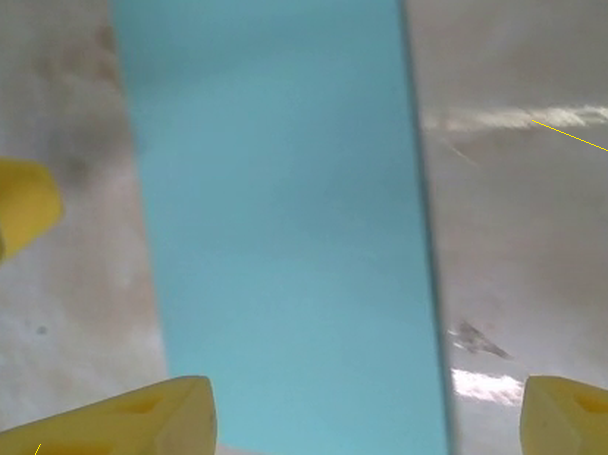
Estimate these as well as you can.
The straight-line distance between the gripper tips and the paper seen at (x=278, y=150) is 78mm.
